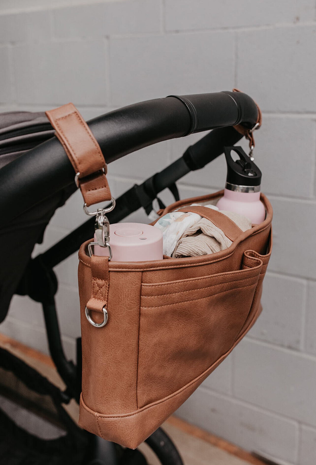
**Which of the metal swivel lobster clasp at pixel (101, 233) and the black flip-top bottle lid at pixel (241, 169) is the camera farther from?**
Given the metal swivel lobster clasp at pixel (101, 233) and the black flip-top bottle lid at pixel (241, 169), the farther one from the lens is the black flip-top bottle lid.

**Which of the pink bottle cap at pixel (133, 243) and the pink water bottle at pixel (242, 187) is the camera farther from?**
Given the pink bottle cap at pixel (133, 243) and the pink water bottle at pixel (242, 187), the farther one from the lens is the pink water bottle.

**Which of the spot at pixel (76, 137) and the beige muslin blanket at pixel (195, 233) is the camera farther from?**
Given the spot at pixel (76, 137) and the beige muslin blanket at pixel (195, 233), the farther one from the lens is the beige muslin blanket at pixel (195, 233).

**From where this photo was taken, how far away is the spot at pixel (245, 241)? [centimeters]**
The range from the camera to the spot at pixel (245, 241) is 83.4 cm.

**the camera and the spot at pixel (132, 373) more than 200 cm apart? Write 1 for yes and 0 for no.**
0

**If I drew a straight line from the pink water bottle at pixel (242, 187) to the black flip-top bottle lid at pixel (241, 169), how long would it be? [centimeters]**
The distance of the pink water bottle at pixel (242, 187) from the black flip-top bottle lid at pixel (241, 169) is about 3.8 cm.

